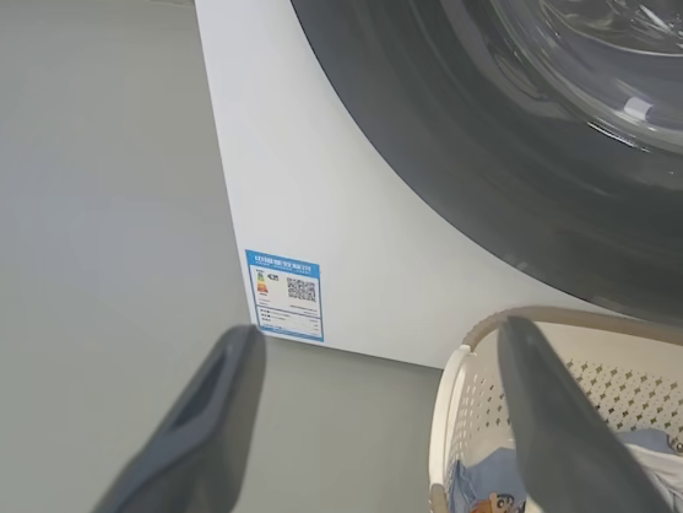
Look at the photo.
- How far does the camera sit from the blue label at <283, 292>? Give it in millimetres.
- 540 millimeters
- what's the real distance the blue label at <283, 292> to the surface at <397, 415>
Give it in millimetres.
- 151 millimeters
- What is the distance between the camera and the surface at <364, 145>? Give it in millimetres.
- 398 millimeters
- how far away is the surface at <323, 149> from the camera in this shot
Give it in millimetres.
- 411 millimeters
- Quick sanity check: the surface at <634, 155> more than 100 millimeters out from the camera? (Y/N)
- Y
- Determine whether the surface at <476, 412> is located at a distance greater than 320 millimeters from the camera. (Y/N)
- Y
- 1000 millimeters: is the surface at <397, 415> farther than that from the camera? (Y/N)
- N
- Tell me the distance between the camera and the surface at <504, 68>. Give it in millimetres.
- 329 millimeters
